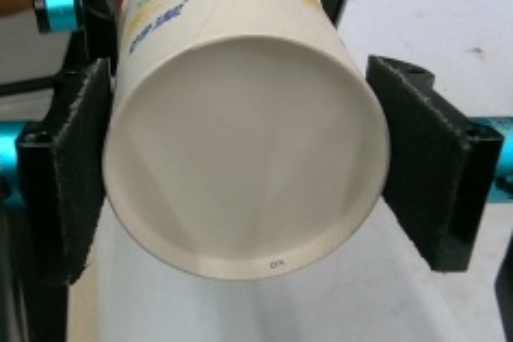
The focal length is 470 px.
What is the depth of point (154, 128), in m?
0.08
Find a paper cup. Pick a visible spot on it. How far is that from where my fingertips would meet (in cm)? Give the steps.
Where the fingertips would meet: at (238, 145), depth ≈ 11.2 cm
Paper cup: at (247, 156), depth ≈ 8.6 cm
Ahead = object depth − fingertip depth = 8.6 − 11.2 = -2.6 cm
Right of the fingertips ≈ 0.0 cm
Down from the fingertips ≈ 0.1 cm
Total distance = √(ahead² + right² + down²) = √((-2.6)² + 0.0² + 0.1²) = 2.6 cm
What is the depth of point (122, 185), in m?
0.09
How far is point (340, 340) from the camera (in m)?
0.18
